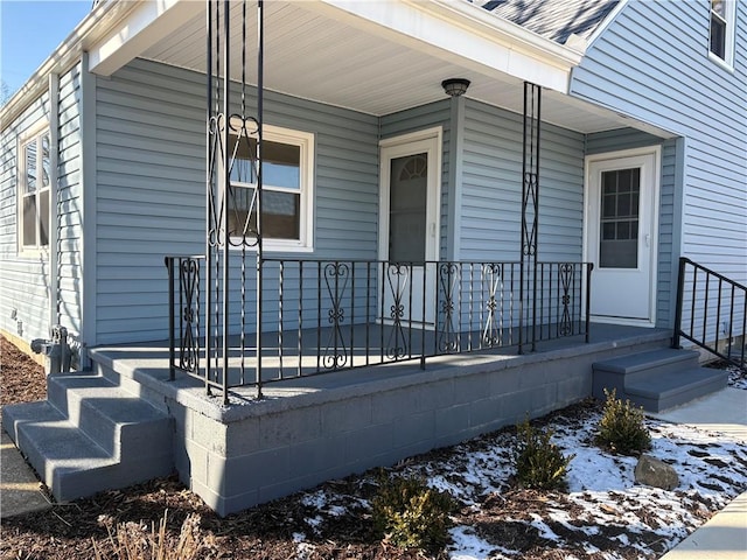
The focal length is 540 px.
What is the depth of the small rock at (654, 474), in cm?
303.1
